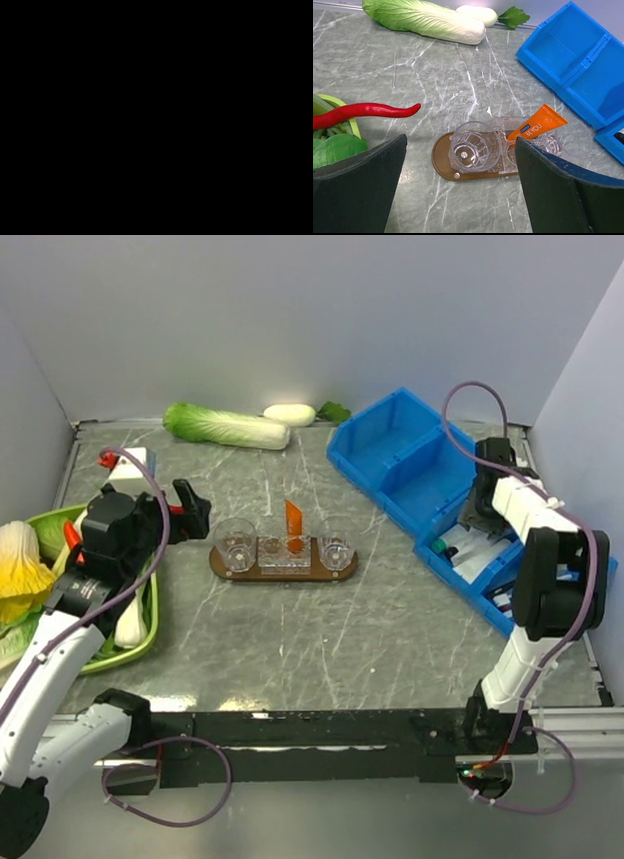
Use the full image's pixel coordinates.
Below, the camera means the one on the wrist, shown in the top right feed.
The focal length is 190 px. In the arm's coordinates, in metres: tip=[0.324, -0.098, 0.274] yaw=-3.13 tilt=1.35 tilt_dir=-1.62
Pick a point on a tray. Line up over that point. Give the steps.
Tray: at (445, 167)
Going straight down, the gripper lands at: (430, 182)
Error right in the image ≈ 0.024 m
Error up in the image ≈ 0.027 m
Image right, in the arm's axes = (cos(yaw), sin(yaw)) = (cos(-3.13), sin(-3.13)) = (-1.000, -0.012)
Image up, in the arm's axes = (-sin(yaw), cos(yaw)) = (0.012, -1.000)
Move = error right × image right + error up × image up = 0.024 × (-1.000, -0.012) + 0.027 × (0.012, -1.000) = (-0.024, -0.027) m
New position = tip + move = (0.324, -0.098) + (-0.024, -0.027) = (0.300, -0.125) m
Length of the move = √((-0.024)² + (-0.027)²) = 0.036 m
Lined up already (within 0.02 m)? 0.036 ≥ 0.02, so no
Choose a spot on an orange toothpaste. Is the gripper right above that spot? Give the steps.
Orange toothpaste: at (537, 125)
Going straight down, the gripper lands at: (430, 182)
Error right in the image ≈ 0.161 m
Error up in the image ≈ 0.084 m
Image right, in the arm's axes = (cos(yaw), sin(yaw)) = (cos(-3.13), sin(-3.13)) = (-1.000, -0.012)
Image up, in the arm's axes = (-sin(yaw), cos(yaw)) = (0.012, -1.000)
Move = error right × image right + error up × image up = 0.161 × (-1.000, -0.012) + 0.084 × (0.012, -1.000) = (-0.160, -0.086) m
New position = tip + move = (0.324, -0.098) + (-0.160, -0.086) = (0.164, -0.184) m
Length of the move = √((-0.160)² + (-0.086)²) = 0.182 m
Lined up (within 0.02 m)? 0.182 ≥ 0.02, so no
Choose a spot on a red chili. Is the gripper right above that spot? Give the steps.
Red chili: at (367, 110)
Going straight down, the gripper lands at: (430, 182)
Error right in the image ≈ -0.113 m
Error up in the image ≈ 0.083 m
Image right, in the arm's axes = (cos(yaw), sin(yaw)) = (cos(-3.13), sin(-3.13)) = (-1.000, -0.012)
Image up, in the arm's axes = (-sin(yaw), cos(yaw)) = (0.012, -1.000)
Move = error right × image right + error up × image up = -0.113 × (-1.000, -0.012) + 0.083 × (0.012, -1.000) = (0.114, -0.082) m
New position = tip + move = (0.324, -0.098) + (0.114, -0.082) = (0.438, -0.180) m
Length of the move = √(0.114² + (-0.082)²) = 0.140 m
Lined up (within 0.02 m)? 0.140 ≥ 0.02, so no
